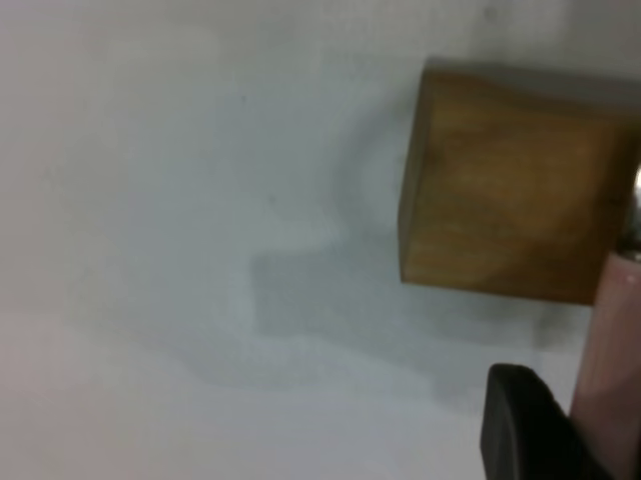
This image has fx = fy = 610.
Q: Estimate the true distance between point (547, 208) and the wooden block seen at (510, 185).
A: 0.7cm.
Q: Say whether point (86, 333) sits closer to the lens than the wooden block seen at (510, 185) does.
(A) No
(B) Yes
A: (A) No
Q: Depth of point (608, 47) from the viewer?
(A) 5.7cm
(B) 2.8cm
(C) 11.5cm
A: (C) 11.5cm
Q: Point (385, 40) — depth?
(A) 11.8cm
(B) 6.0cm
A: (A) 11.8cm
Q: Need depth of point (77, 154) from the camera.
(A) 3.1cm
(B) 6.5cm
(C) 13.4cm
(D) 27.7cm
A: (C) 13.4cm
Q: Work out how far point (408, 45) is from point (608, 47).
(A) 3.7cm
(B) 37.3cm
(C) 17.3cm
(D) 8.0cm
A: (A) 3.7cm
